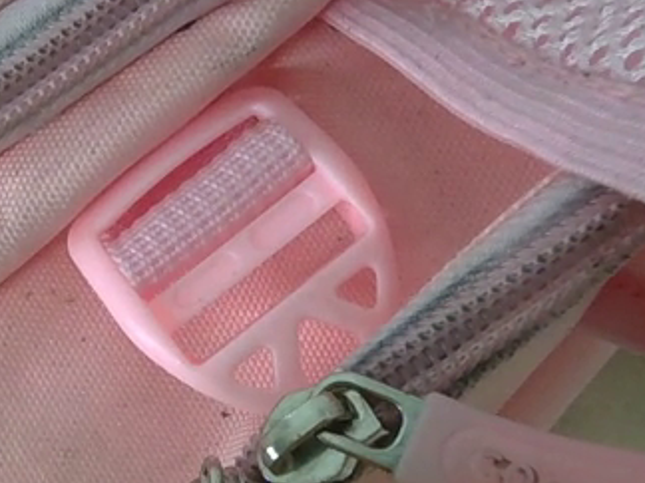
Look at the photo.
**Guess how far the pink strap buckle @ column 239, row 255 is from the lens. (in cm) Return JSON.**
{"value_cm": 12.5}

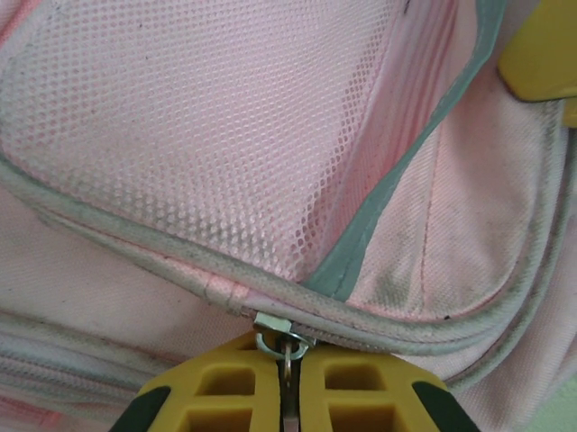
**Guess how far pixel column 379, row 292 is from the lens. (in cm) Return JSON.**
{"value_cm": 7.8}

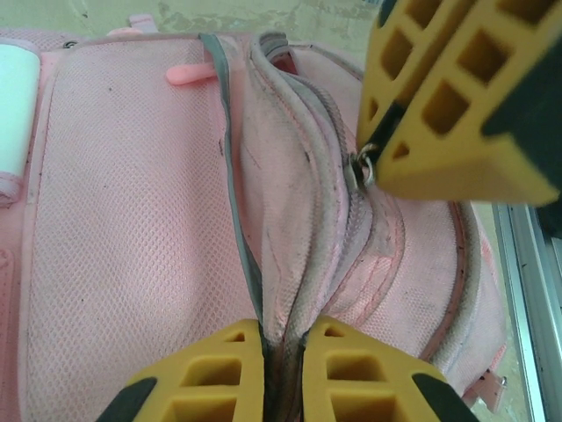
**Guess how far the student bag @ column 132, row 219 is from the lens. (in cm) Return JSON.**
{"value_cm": 13.4}

